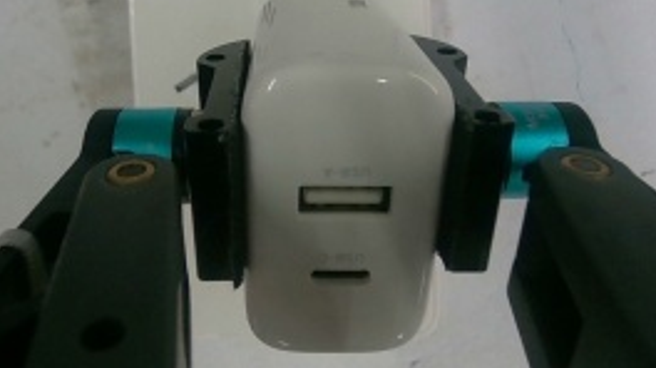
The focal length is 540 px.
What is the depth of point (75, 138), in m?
0.192
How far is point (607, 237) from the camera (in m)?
0.063
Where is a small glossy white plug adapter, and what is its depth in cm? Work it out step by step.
Pixel: (346, 95)
Endpoints: (247, 172), (441, 172)
Size in pixels = 441 − 247 = 194 px
Real size ≈ 3.1 cm
Depth = focal length × real size ÷ size in pixels = 540 × 3.1 ÷ 194 = 8.6 cm
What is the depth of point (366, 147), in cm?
8.5
